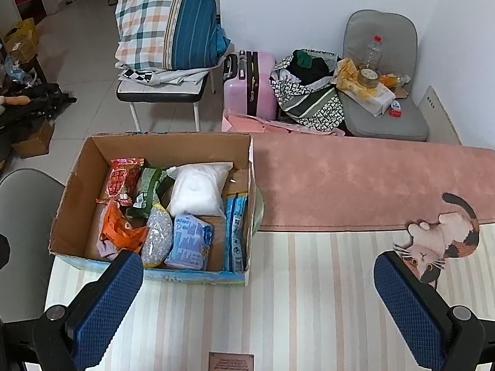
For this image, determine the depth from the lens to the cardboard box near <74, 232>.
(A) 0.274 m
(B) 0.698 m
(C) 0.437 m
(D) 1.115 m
(C)

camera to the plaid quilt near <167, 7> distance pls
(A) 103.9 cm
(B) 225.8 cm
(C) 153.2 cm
(A)

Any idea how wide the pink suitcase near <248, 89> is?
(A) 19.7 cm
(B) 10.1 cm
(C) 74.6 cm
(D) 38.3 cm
(A)

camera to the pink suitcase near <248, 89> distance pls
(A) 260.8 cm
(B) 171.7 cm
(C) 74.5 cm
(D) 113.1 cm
(D)

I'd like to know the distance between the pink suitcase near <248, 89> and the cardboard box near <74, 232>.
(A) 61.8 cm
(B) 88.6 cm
(B)

